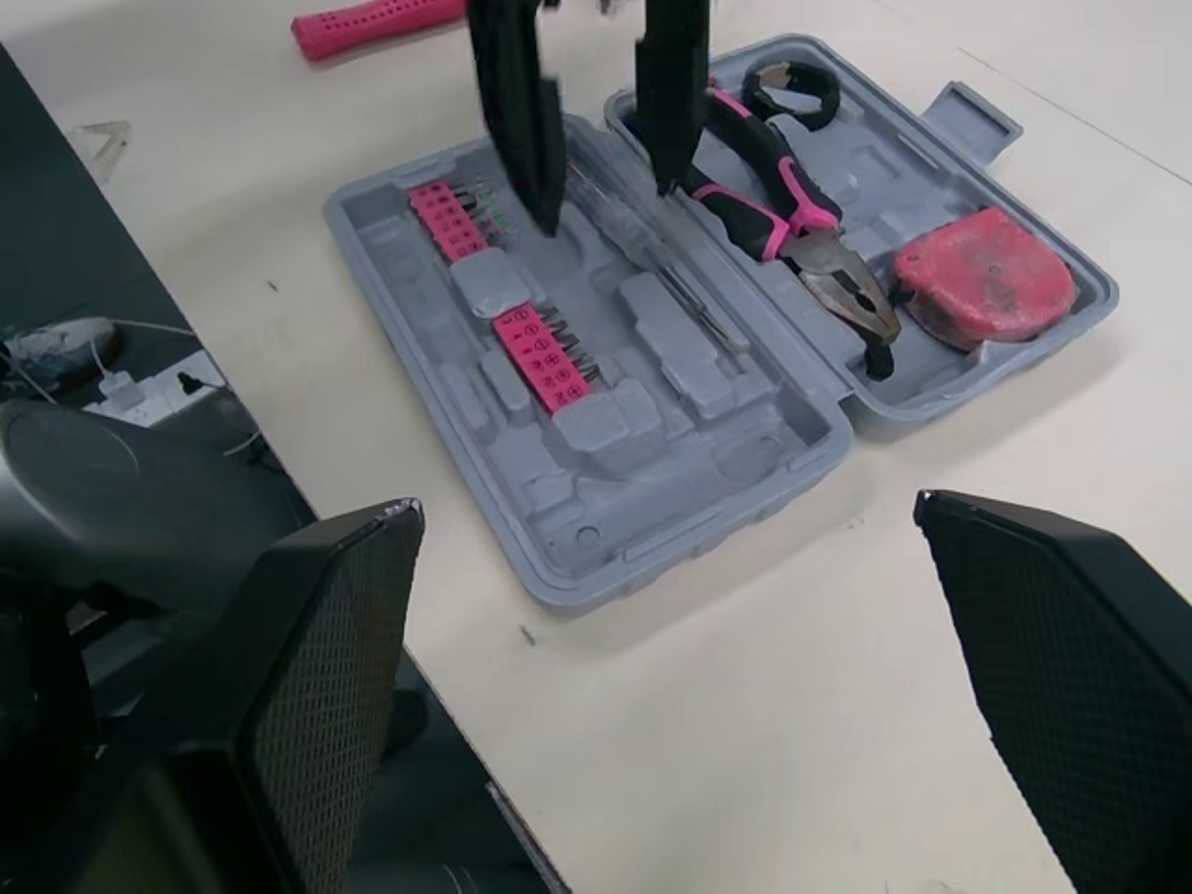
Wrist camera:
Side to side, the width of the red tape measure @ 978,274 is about 61 millimetres.
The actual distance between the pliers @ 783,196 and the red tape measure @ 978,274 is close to 83 millimetres.
